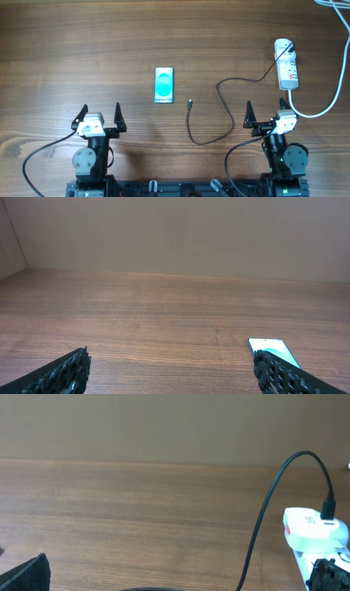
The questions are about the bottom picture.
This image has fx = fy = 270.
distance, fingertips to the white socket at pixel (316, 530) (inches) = 11.3
